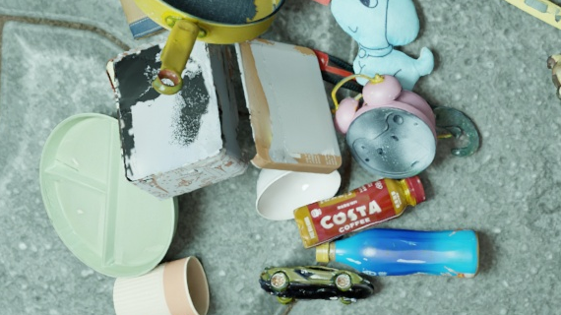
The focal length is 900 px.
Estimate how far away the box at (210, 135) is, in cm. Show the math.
Opposite edges: (117, 118), (331, 118)
Physical size ~ 26.0 cm
Size in pixels = 331 - 117 = 214 px
Distance from the camera = focal length * physical size / size in pixels = 900 * 26.0 / 214 = 109.3 cm
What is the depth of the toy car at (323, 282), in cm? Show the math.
Opposite edges: (259, 284), (373, 284)
Physical size ~ 15.5 cm
Size in pixels = 373 - 259 = 114 px
Distance from the camera = focal length * physical size / size in pixels = 900 * 15.5 / 114 = 122.4 cm
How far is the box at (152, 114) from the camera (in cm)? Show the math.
Opposite edges: (156, 45), (156, 173)
Physical size ~ 17.0 cm
Size in pixels = 173 - 45 = 128 px
Distance from the camera = focal length * physical size / size in pixels = 900 * 17.0 / 128 = 119.5 cm
